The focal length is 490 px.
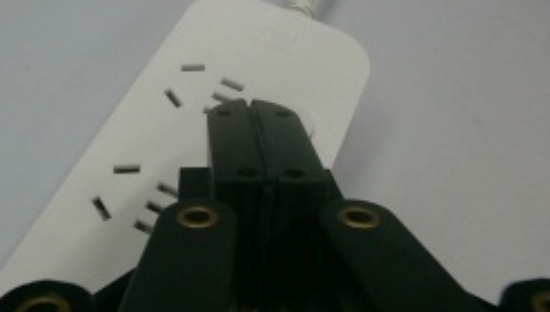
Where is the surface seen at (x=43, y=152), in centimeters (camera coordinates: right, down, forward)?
(-8.6, -0.1, 16.9)

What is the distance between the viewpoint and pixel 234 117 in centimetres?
11.1

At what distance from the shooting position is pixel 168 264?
6.6 centimetres

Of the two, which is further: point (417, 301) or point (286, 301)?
point (286, 301)

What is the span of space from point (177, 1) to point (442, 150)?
5.11 inches

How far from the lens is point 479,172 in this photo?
7.55 inches

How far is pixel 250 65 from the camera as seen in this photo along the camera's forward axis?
0.163m

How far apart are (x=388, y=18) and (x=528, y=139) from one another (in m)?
0.078

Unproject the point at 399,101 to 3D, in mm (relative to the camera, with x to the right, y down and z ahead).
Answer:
(49, -22, 204)

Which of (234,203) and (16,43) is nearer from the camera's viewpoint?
(234,203)

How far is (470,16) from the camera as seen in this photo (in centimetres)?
23.6

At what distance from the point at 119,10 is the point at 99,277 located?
134mm

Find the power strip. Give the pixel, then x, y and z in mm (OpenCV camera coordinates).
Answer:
(188, 121), at (-27, -11, 149)

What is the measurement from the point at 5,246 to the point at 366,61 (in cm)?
13.7

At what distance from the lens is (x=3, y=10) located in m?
0.203

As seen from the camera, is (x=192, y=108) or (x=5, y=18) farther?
(x=5, y=18)

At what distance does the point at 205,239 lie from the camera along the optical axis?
0.236 ft

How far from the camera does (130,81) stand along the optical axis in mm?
191
